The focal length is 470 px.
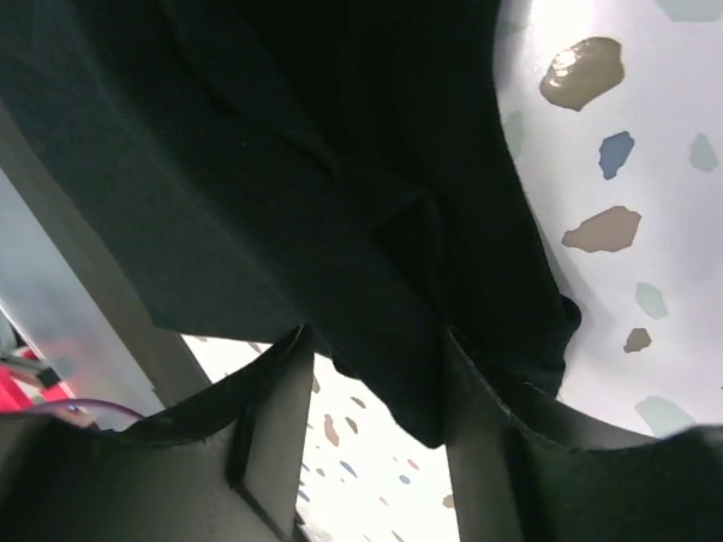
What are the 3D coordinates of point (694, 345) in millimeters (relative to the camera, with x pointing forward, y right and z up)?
(123, 90, -20)

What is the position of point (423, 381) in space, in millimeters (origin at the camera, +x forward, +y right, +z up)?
(135, 18, -32)

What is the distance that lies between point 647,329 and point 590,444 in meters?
0.08

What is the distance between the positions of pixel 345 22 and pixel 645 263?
0.10m

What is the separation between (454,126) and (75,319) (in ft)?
1.65

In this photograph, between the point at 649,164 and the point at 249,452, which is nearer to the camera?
the point at 249,452

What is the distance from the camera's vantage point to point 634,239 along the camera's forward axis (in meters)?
0.12

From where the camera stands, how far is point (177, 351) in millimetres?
368

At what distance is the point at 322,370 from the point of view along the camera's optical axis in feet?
0.83

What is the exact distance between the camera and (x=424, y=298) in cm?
14.1

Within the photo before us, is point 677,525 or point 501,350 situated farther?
point 501,350

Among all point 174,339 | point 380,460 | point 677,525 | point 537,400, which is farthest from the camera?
point 174,339

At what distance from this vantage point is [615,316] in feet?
0.43

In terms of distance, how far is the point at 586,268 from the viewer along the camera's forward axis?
5.15 inches

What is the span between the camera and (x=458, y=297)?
0.14m

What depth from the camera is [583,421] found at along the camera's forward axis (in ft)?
0.26

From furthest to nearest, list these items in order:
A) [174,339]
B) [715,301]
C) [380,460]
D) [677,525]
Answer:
1. [174,339]
2. [380,460]
3. [715,301]
4. [677,525]

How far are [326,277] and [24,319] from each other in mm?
700

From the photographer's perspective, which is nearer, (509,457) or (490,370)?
(509,457)

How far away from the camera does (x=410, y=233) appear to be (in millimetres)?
138

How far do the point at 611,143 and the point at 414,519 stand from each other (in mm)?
250

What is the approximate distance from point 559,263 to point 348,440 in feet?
0.61

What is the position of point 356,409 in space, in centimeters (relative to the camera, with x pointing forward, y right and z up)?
(25.2, -0.3, -7.4)
